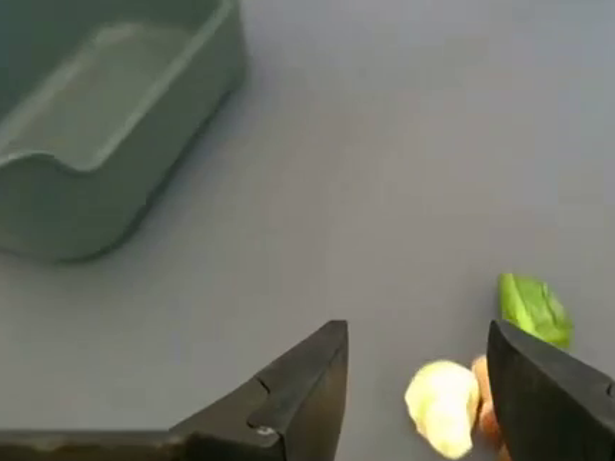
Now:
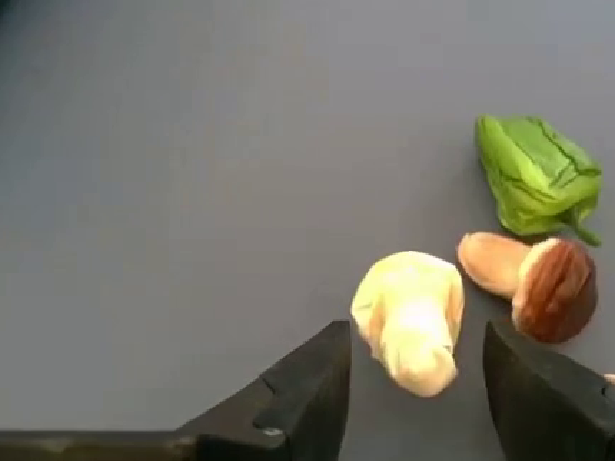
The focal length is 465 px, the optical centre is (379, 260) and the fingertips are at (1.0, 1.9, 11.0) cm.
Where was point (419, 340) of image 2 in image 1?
[449, 424]
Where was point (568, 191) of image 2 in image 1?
[549, 334]
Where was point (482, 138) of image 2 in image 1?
[498, 288]
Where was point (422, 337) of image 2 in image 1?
[451, 422]
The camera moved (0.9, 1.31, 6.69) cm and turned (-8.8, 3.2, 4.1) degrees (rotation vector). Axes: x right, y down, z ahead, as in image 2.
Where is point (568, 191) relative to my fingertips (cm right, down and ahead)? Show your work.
Match in image 1: (549, 334)
Lens distortion: small
With the camera's turn undone = (549, 334) rotated by (8.8, -3.2, -4.1) degrees = (521, 250)
Parallax in y = 250 - 191 = 59 px
Pixels from centre = 250 - 260 = -10 px
Depth = (focal length * move down - pixels from centre * move ahead) / parallax = (465 * 1.31 - (-10) * 6.69) / 59 = (609.15 - (-66.9)) / 59 = 676.05 / 59 = 11.5 cm
Right of the camera = (x - centre x) * depth / focal length = (568 - 379) * 11.5 / 465 = 4.7 cm
Down from the camera = (y - centre y) * depth / focal length = (191 - 260) * 11.5 / 465 = -1.7 cm
From the fingertips = (right, down, depth) - fingertips = (4.7, -1.7, 11.5) - (1.0, 1.9, 11.0) = (3.7, -3.6, 0.5) cm
Between the fingers? no
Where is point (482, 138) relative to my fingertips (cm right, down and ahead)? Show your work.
Match in image 1: (498, 288)
Lens distortion: small
With the camera's turn undone = (498, 288) rotated by (8.8, -3.2, -4.1) degrees = (470, 209)
Parallax in y = 209 - 138 = 71 px
Pixels from centre = 209 - 260 = -51 px
Depth = (focal length * move down - pixels from centre * move ahead) / parallax = (465 * 1.31 - (-51) * 6.69) / 71 = (609.15 - (-341.19)) / 71 = 950.34 / 71 = 13.4 cm
Right of the camera = (x - centre x) * depth / focal length = (482 - 379) * 13.4 / 465 = 3.0 cm
Down from the camera = (y - centre y) * depth / focal length = (138 - 260) * 13.4 / 465 = -3.5 cm
From the fingertips = (right, down, depth) - fingertips = (3.0, -3.5, 13.4) - (1.0, 1.9, 11.0) = (2.0, -5.4, 2.4) cm
Between the fingers? no
